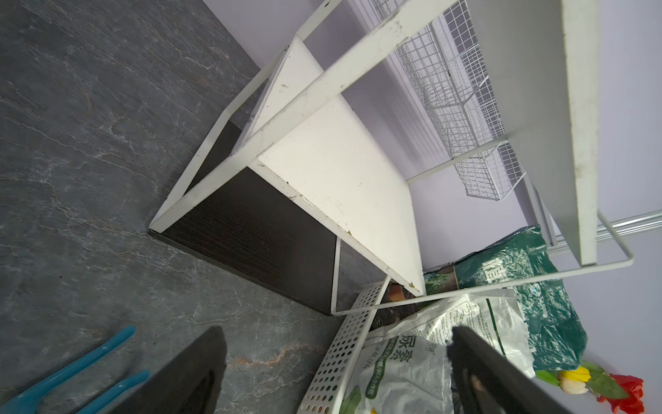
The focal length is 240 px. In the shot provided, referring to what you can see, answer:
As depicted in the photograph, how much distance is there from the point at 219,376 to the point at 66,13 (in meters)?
0.388

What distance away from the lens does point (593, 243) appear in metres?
0.202

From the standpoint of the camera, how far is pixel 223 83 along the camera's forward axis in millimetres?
403

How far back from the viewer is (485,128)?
1.825 feet

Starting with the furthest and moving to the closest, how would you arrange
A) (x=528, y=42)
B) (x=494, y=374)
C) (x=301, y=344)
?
(x=301, y=344) > (x=528, y=42) > (x=494, y=374)

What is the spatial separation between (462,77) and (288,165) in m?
0.476

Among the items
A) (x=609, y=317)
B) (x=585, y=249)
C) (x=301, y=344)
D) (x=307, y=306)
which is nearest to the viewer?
(x=585, y=249)

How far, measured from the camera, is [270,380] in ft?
0.971

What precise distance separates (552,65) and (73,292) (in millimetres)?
356

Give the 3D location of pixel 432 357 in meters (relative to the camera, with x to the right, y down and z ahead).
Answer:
(0.106, 0.147, 0.247)

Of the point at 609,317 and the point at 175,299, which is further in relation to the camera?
the point at 609,317

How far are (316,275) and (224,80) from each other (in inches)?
13.77

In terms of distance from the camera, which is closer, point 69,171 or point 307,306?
point 69,171

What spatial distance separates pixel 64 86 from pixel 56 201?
0.372 ft

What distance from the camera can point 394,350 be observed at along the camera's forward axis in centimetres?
28.0

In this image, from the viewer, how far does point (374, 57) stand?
0.342ft

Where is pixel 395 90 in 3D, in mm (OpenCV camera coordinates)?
(142, -240, 515)

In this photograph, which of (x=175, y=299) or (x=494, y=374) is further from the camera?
(x=175, y=299)

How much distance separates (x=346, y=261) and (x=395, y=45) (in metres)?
0.434

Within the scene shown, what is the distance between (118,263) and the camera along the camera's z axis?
223mm

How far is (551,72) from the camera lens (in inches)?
4.72

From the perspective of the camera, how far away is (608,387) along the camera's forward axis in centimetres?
47.0

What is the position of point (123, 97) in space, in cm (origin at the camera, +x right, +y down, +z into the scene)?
(-23.7, -11.7, 27.3)
